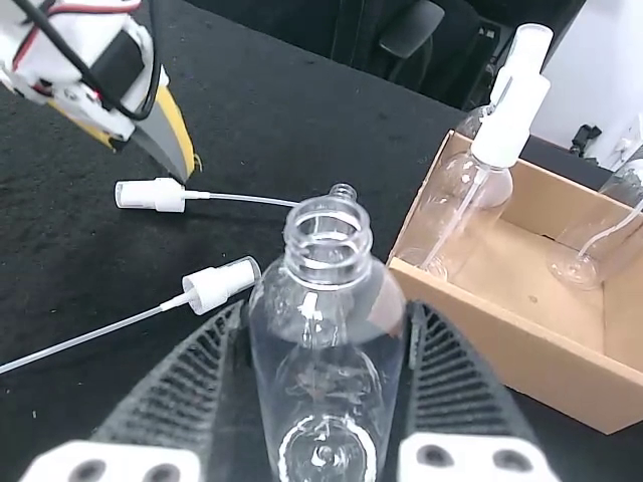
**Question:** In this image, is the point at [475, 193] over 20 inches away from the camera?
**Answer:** No

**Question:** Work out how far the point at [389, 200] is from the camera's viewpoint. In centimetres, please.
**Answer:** Estimated at 36.5 centimetres.

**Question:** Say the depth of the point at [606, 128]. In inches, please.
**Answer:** Approximately 65.9 inches.

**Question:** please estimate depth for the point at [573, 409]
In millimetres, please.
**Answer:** It's roughly 265 millimetres from the lens.

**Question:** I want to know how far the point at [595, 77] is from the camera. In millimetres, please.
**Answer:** About 1572 millimetres from the camera.

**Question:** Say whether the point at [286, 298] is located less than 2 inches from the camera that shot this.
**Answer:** No

